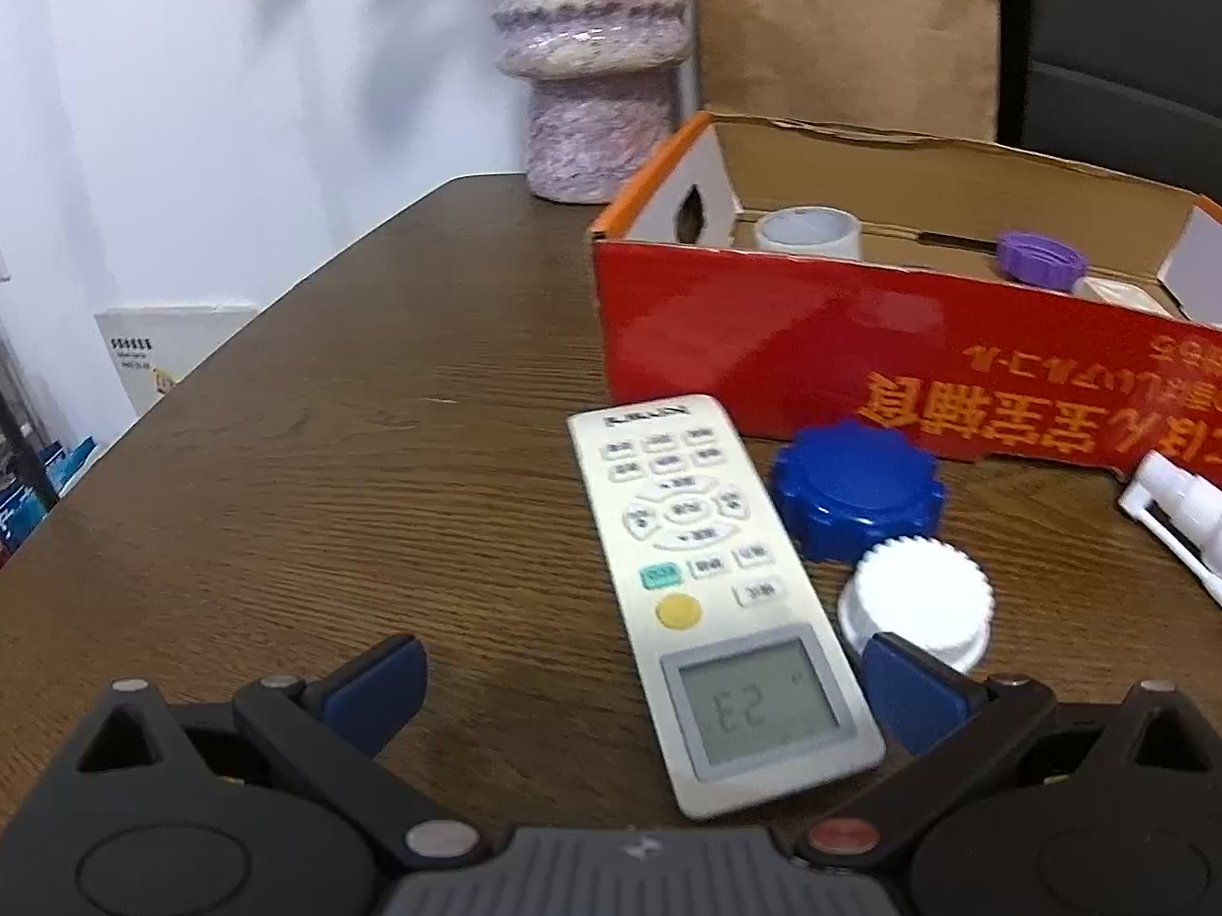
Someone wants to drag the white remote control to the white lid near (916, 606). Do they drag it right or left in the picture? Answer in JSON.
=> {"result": "right"}
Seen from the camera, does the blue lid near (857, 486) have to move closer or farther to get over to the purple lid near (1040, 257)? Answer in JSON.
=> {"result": "farther"}
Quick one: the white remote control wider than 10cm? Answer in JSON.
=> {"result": false}
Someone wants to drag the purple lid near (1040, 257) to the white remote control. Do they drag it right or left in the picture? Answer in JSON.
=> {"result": "left"}
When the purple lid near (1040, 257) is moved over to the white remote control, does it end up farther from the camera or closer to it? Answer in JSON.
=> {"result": "closer"}
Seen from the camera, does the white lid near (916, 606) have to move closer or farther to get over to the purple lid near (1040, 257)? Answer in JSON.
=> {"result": "farther"}
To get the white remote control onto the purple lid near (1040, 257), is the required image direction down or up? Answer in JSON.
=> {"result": "up"}
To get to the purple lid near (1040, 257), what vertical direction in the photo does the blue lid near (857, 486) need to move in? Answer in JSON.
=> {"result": "up"}
